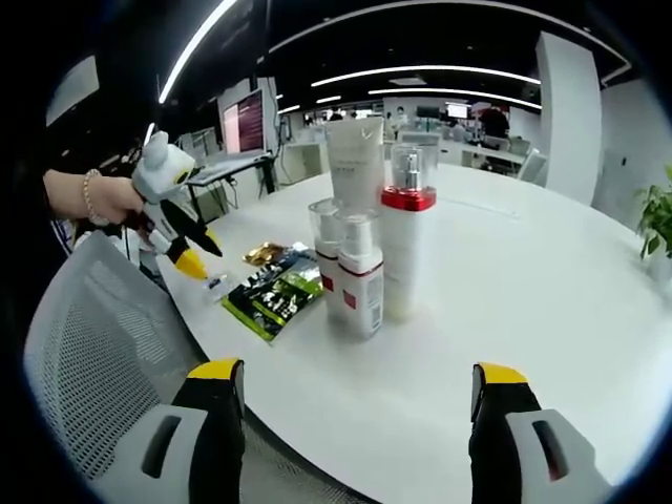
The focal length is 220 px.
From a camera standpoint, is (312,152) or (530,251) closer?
(530,251)

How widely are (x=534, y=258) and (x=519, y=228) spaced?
0.125 metres

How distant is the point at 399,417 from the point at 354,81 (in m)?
5.884

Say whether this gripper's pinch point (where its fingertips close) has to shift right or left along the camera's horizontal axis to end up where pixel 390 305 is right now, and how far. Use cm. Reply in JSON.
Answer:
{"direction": "right", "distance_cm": 3.0}

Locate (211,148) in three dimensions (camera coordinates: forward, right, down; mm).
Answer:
(3623, -2948, -2429)

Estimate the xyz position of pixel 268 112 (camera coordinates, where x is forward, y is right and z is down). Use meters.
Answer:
(0.576, -0.267, -0.493)

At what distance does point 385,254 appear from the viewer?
7.33 inches

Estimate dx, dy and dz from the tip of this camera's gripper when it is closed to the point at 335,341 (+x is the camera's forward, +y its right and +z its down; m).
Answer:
(0.080, -0.024, 0.024)

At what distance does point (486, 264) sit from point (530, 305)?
97mm

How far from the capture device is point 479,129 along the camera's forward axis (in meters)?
3.161

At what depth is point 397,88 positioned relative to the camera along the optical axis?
395.2 cm

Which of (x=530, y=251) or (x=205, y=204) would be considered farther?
(x=205, y=204)

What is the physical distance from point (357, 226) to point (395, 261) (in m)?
0.055

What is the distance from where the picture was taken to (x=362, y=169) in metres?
0.168

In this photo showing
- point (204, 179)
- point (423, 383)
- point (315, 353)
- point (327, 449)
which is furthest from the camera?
point (204, 179)

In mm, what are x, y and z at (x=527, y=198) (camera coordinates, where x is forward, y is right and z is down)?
(544, 604, -211)

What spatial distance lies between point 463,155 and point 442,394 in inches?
102.04

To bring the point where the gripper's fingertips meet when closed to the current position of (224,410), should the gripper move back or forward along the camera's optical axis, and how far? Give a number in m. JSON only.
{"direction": "back", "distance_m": 0.069}

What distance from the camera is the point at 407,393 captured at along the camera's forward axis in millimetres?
155

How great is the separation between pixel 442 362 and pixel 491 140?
3.558 meters

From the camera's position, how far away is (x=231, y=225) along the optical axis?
50.4 centimetres

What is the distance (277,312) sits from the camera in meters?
0.241

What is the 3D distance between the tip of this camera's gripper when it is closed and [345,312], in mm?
69

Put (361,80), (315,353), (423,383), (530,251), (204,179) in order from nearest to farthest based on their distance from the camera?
(423,383)
(315,353)
(530,251)
(204,179)
(361,80)

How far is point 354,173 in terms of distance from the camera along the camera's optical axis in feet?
0.570

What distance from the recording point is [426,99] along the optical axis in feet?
12.519
